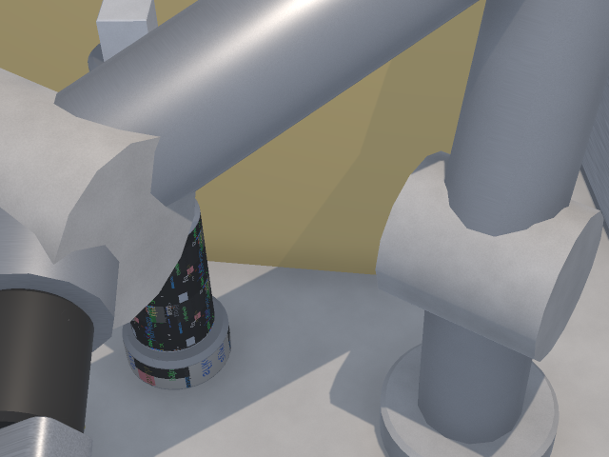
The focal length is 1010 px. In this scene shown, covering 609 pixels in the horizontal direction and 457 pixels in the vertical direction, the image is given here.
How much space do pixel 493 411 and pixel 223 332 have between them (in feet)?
0.74

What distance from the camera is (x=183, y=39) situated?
1.538 ft

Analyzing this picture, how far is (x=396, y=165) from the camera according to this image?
2.610 feet

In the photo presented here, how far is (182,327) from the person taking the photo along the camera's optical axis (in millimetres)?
763

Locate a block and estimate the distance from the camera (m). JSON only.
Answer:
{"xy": [124, 24], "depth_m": 0.602}

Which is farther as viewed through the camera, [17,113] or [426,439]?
[426,439]

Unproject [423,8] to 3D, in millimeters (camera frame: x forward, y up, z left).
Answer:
(482, 105, -57)

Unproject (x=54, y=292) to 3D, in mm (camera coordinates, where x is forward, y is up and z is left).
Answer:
(436, -28, 108)

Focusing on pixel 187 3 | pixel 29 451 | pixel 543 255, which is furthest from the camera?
pixel 187 3

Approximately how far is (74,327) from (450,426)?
0.35 metres

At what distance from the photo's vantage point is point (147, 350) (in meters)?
0.79

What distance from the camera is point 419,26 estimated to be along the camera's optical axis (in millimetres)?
491

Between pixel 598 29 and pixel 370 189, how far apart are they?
1.022ft

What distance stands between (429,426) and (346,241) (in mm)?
195

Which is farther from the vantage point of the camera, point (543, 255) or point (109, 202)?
point (543, 255)

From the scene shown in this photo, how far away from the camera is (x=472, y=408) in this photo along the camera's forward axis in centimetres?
68.8

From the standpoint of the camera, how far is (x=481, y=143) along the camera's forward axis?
22.58 inches

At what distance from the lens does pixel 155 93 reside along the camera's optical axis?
462 mm
